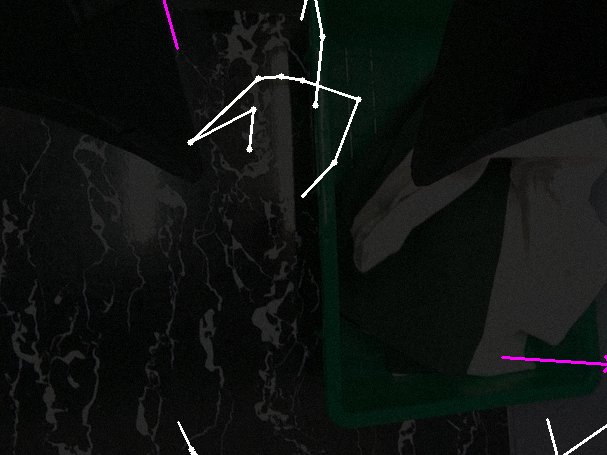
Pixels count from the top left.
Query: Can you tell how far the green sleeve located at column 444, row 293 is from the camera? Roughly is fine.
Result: Roughly 31 centimetres from the viewpoint.
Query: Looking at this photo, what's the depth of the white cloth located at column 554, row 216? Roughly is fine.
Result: That's 30 centimetres.
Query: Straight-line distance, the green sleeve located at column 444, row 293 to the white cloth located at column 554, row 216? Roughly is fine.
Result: 11 centimetres
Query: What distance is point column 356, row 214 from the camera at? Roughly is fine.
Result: About 32 centimetres.
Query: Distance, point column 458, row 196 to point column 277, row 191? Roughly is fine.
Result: Best guess: 16 centimetres.
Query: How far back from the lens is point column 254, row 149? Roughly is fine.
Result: Approximately 34 centimetres.
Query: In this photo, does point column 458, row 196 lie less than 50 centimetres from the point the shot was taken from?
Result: Yes
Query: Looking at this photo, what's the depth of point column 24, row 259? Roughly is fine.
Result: It's 30 centimetres away.
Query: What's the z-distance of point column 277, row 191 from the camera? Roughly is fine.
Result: Estimated at 34 centimetres.
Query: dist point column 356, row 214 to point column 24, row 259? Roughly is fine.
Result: They're about 28 centimetres apart.
